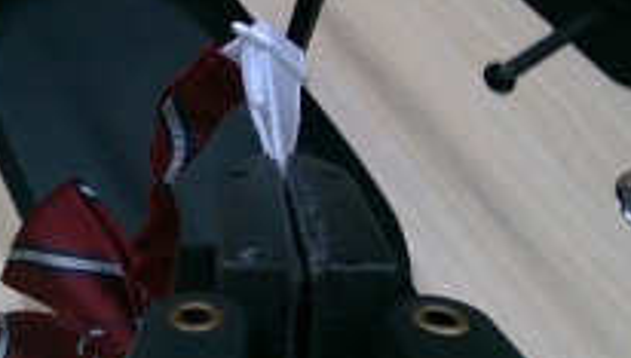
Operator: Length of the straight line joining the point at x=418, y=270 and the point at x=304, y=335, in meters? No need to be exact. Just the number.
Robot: 0.27
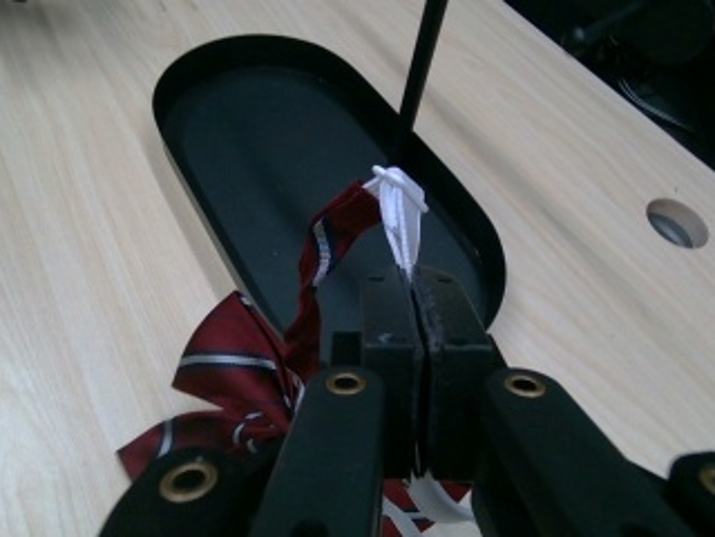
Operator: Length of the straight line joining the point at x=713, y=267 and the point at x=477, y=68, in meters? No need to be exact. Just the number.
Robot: 0.26
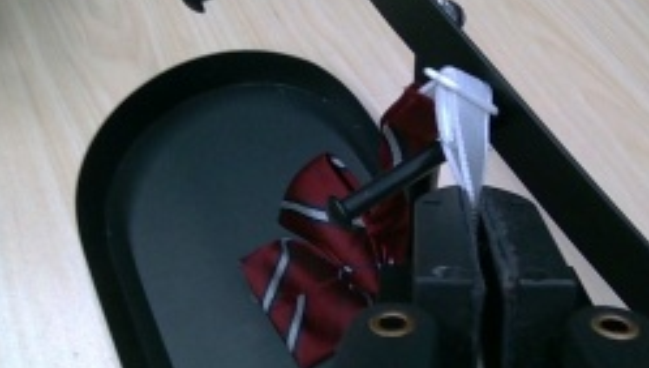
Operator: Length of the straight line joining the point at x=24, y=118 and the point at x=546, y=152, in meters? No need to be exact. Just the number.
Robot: 0.34
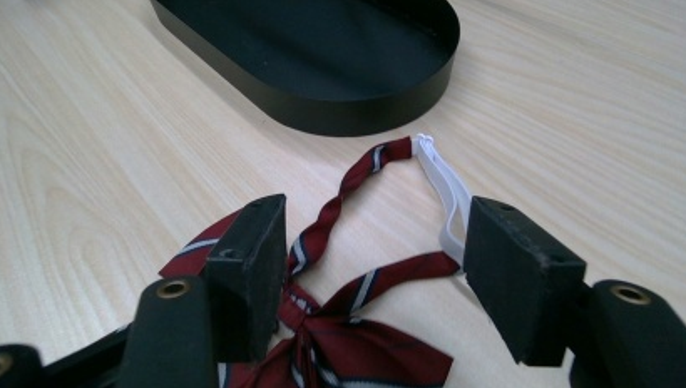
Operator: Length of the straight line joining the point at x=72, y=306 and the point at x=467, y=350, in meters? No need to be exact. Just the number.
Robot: 0.18
